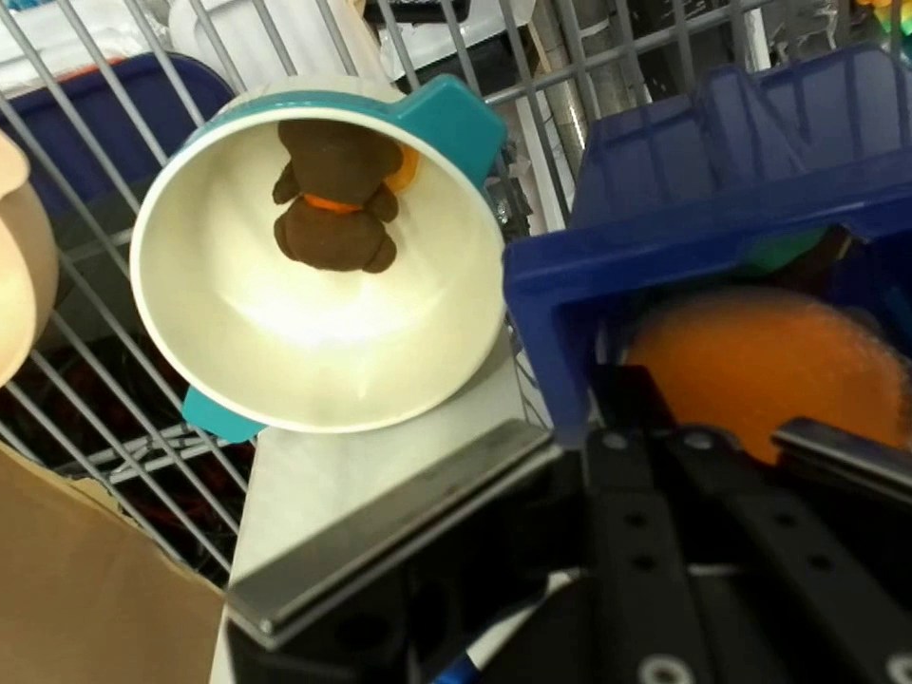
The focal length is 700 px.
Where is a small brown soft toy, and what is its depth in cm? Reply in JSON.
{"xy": [347, 172], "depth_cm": 24.2}
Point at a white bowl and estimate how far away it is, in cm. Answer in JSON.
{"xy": [326, 352], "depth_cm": 27.4}
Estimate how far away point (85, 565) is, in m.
0.339
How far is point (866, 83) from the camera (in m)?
0.218
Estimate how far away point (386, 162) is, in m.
0.250
